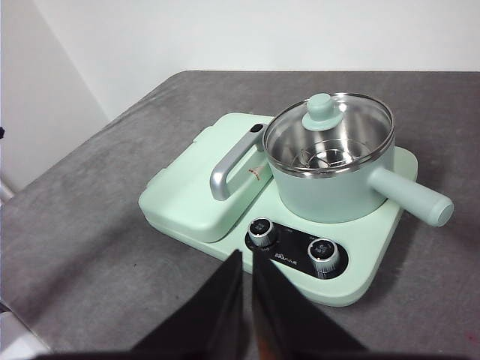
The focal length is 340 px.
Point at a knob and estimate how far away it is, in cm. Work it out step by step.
Location: (262, 234)
Opposite edges: (257, 218), (266, 246)
Span in pixels = sqrt((266 - 257)**2 + (246 - 218)**2) = 29 px
Real span ~ 3.7 cm
Distance from the camera = focal length * real span / span in pixels = 340 * 3.7 / 29 = 43.4 cm
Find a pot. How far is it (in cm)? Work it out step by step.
Location: (328, 145)
Opposite edges: (330, 222), (335, 93)
Span in pixels = sqrt((335 - 330)**2 + (222 - 93)**2) = 129 px
Real span ~ 17.1 cm
Distance from the camera = focal length * real span / span in pixels = 340 * 17.1 / 129 = 45.1 cm
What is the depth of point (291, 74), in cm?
88.7
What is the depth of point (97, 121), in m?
1.616
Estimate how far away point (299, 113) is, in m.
0.443
